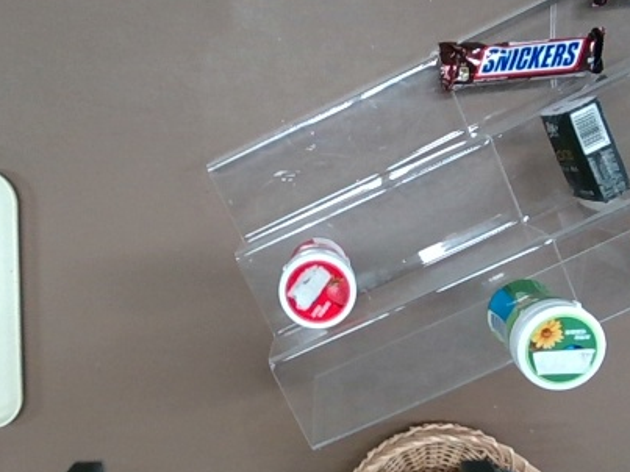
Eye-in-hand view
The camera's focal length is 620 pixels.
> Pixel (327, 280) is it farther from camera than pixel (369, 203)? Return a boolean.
false
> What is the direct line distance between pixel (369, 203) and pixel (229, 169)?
13.2 cm
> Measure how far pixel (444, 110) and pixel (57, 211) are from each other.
36.9 cm
